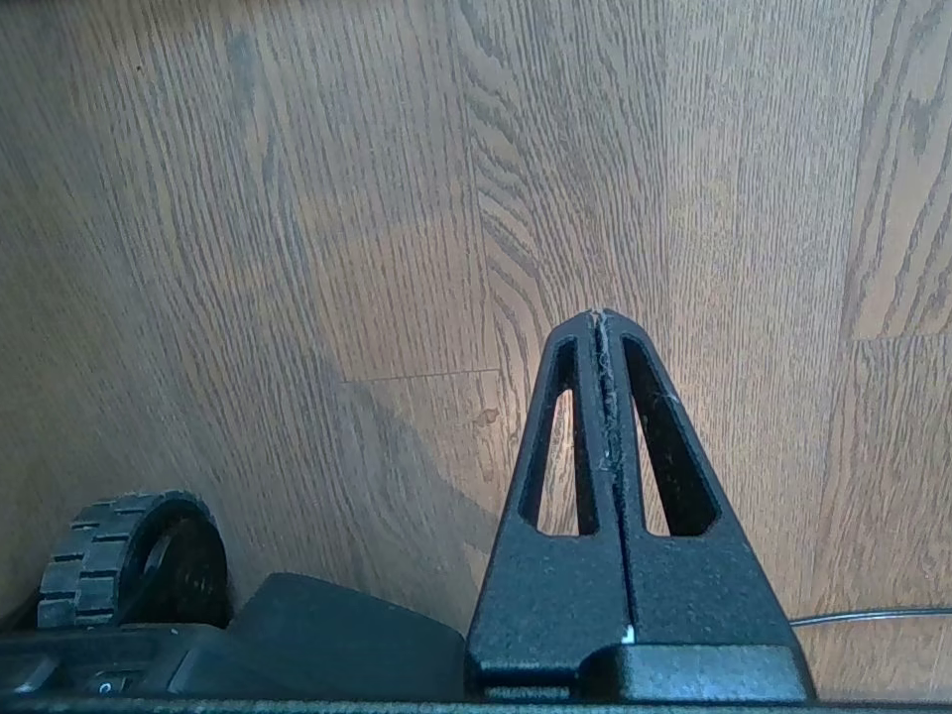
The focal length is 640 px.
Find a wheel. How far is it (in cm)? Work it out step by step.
Location: (134, 571)
Edges: (51, 560), (224, 558)
Apparent size = √((224 - 51)² + (560 - 558)²) = 173 px
Real size ≈ 12.1 cm
Distance from the camera = focal length · real size / apparent size = 640 · 12.1 / 173 = 44.8 cm
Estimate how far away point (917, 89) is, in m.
0.393
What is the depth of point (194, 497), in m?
0.522
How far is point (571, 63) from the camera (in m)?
0.390
